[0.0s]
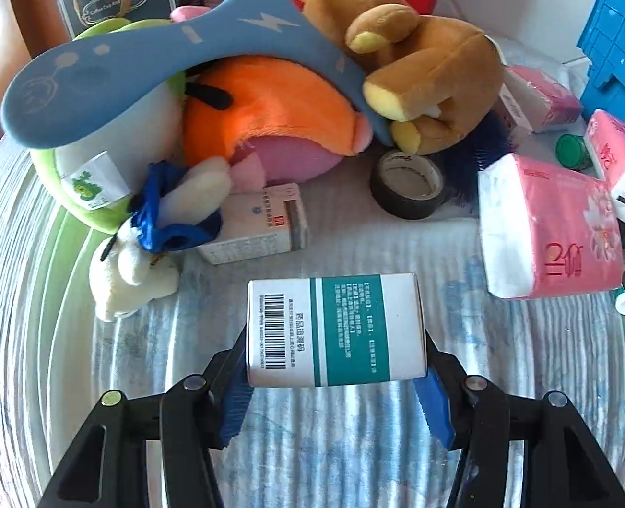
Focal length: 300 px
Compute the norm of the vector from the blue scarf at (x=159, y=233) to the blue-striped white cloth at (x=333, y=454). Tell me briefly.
Best guess: 0.135 meters.
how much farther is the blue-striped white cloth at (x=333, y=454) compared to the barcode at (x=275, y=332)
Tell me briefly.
0.038 meters farther.
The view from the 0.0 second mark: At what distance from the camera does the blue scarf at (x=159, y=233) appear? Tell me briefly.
It's roughly 0.115 meters from the lens.
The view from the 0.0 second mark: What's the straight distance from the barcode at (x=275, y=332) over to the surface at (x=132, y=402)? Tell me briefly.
Best guess: 0.052 meters.
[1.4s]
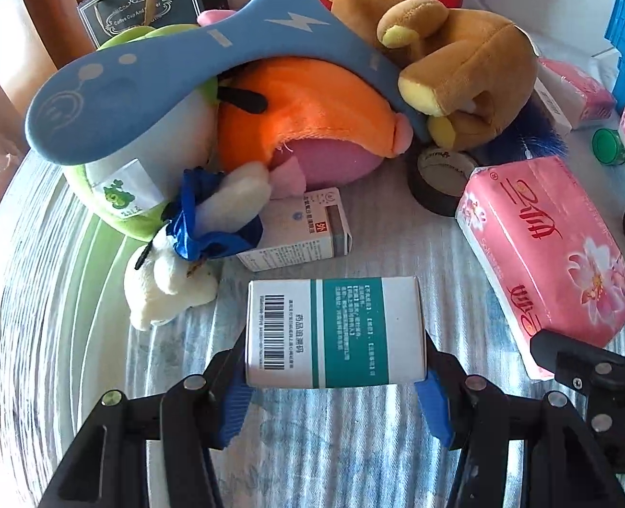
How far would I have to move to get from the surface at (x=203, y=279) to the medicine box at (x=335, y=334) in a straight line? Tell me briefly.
Looks like 0.091 meters.
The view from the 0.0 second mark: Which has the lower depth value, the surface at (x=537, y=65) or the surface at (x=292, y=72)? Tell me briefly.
Looks like the surface at (x=292, y=72).
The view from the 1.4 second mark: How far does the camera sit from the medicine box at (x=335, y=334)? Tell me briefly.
Roughly 0.086 meters from the viewpoint.
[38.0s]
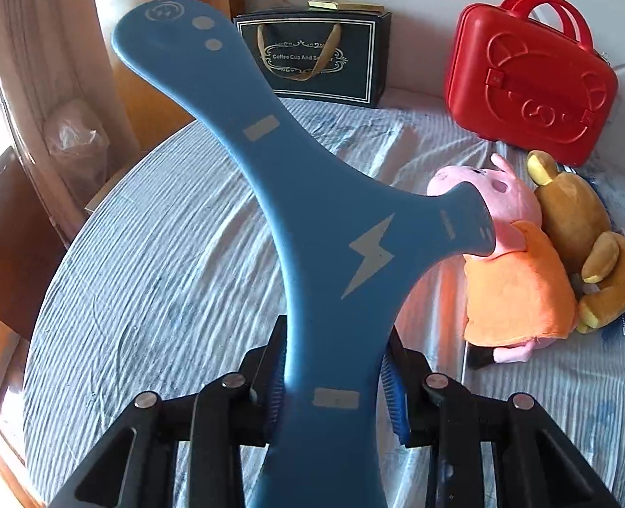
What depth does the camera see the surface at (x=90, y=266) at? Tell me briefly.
Estimated at 0.290 meters.
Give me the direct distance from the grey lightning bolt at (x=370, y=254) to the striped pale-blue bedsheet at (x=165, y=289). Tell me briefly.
Close to 0.241 meters.
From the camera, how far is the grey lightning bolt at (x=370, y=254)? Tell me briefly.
Somewhere near 0.097 meters.
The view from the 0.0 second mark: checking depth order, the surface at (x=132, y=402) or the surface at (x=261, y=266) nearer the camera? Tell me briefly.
That would be the surface at (x=132, y=402).
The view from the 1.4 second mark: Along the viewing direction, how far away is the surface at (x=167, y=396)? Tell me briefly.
Roughly 0.069 meters from the viewpoint.
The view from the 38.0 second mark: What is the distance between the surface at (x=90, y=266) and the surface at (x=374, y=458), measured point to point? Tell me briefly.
Estimated: 0.370 meters.
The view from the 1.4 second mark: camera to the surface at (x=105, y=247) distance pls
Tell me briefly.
The depth is 0.188 meters.
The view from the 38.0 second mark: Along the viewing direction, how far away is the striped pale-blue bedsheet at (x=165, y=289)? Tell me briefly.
That's 0.267 meters.
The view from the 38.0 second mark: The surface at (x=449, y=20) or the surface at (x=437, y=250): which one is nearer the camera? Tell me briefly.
the surface at (x=437, y=250)
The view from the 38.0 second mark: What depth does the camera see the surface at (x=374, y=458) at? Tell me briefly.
About 0.075 meters from the camera.
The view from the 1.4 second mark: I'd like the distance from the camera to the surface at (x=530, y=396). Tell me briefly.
Somewhere near 0.118 meters.
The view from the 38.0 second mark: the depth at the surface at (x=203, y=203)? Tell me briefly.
I'd say 0.338 meters.
